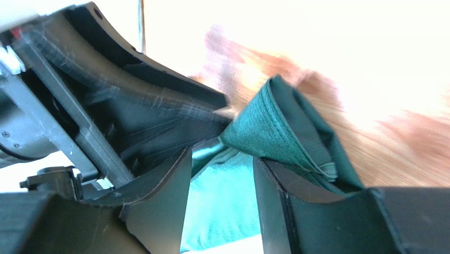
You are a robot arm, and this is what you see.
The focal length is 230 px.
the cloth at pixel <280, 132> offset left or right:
30 millimeters right
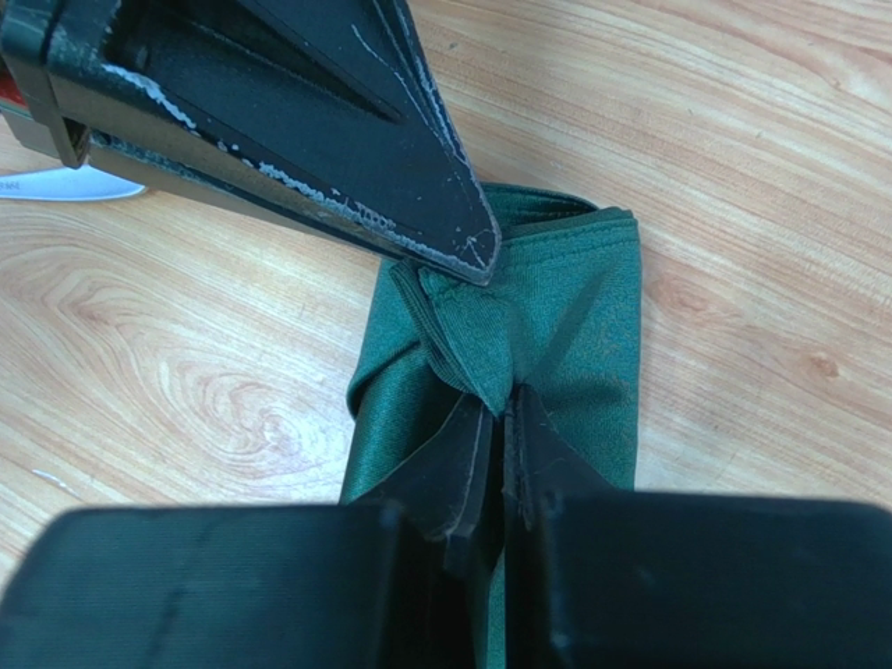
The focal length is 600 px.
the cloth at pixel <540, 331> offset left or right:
12 millimeters right
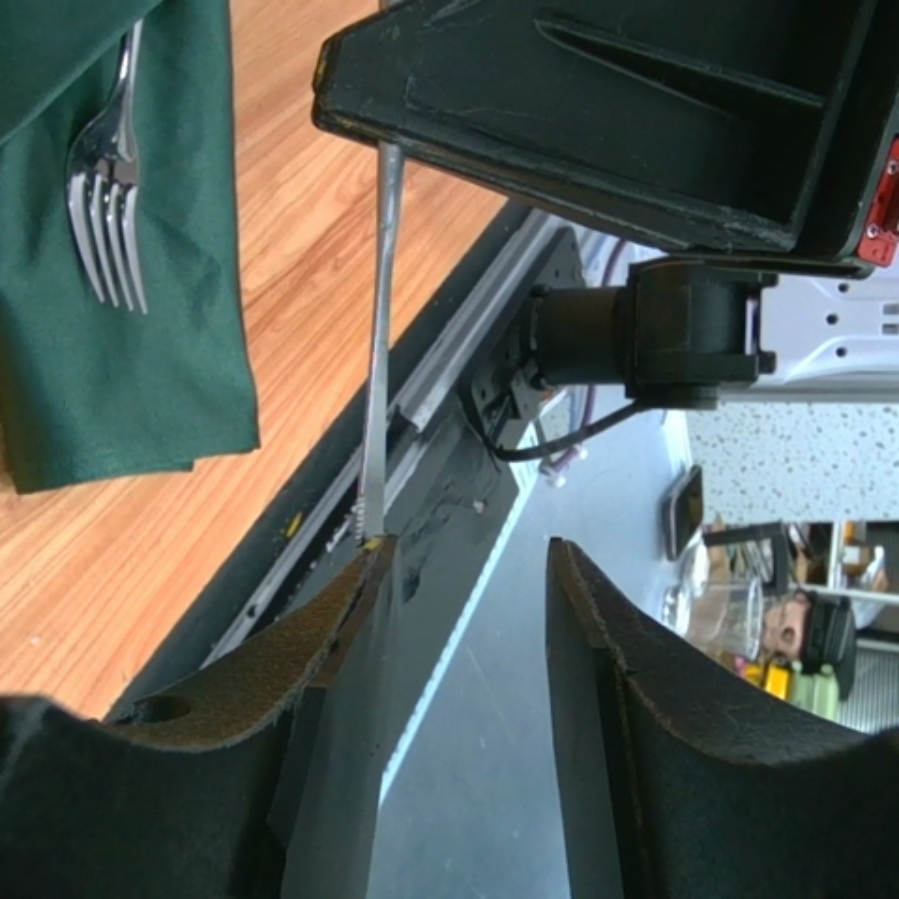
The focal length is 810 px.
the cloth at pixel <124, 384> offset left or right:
101 millimeters left
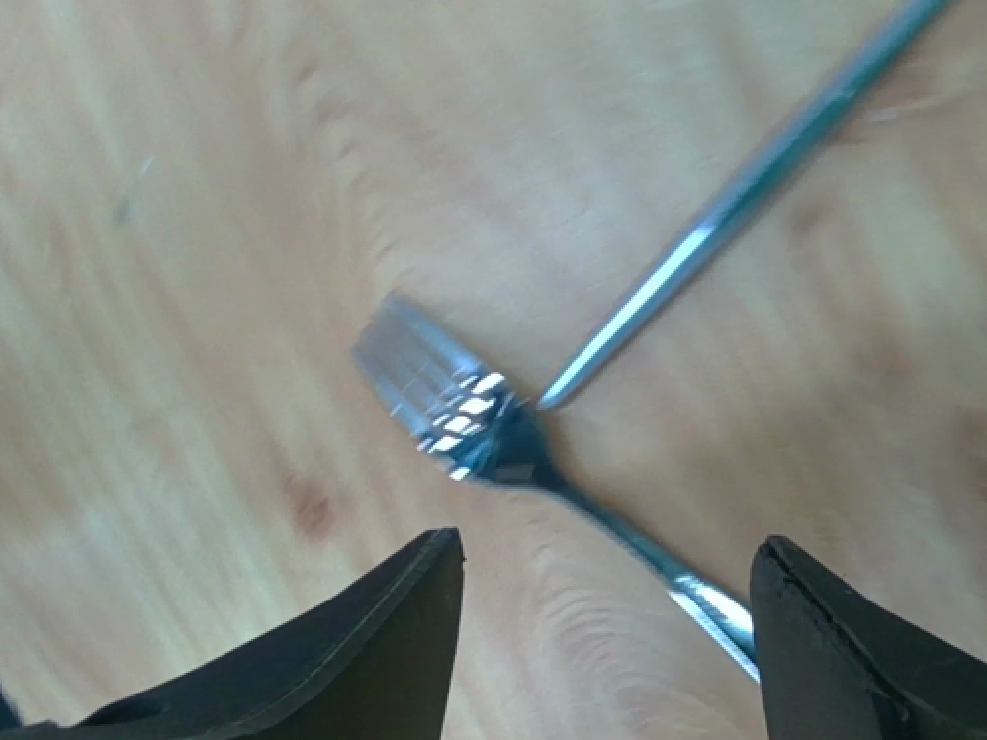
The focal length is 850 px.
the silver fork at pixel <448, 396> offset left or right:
38 millimeters left
